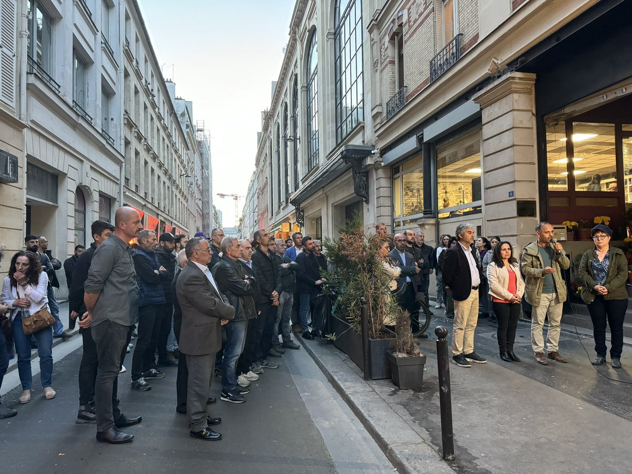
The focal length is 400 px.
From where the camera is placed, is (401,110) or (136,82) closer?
(401,110)

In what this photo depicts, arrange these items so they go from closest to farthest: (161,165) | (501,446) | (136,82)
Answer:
(501,446), (136,82), (161,165)

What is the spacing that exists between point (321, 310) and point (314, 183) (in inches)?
584

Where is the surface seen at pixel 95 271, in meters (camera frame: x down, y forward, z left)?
(0.31, 3.66, 2.00)

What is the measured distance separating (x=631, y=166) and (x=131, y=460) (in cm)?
1205

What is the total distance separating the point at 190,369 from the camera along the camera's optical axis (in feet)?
12.6

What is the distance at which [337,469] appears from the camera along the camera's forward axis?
128 inches

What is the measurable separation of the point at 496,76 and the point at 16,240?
40.0 ft

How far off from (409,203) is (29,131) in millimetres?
11805

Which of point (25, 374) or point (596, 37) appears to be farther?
point (596, 37)

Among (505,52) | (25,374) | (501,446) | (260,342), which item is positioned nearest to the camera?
(501,446)

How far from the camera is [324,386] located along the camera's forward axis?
528 cm

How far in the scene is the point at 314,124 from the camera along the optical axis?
2692cm

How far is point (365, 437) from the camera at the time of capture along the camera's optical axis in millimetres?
3809

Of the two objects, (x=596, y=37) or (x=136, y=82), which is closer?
(x=596, y=37)

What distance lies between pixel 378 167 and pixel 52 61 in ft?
38.4

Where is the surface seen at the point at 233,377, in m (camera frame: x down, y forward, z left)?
(1.66, 4.80, 0.98)

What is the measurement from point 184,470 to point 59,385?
124 inches

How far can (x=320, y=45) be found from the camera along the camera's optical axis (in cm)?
2347

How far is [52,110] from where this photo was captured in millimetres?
12250

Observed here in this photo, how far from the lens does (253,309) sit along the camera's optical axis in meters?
4.95

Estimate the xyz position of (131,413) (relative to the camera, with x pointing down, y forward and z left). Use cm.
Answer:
(191, 438, 199)

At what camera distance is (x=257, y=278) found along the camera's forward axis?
19.5 feet
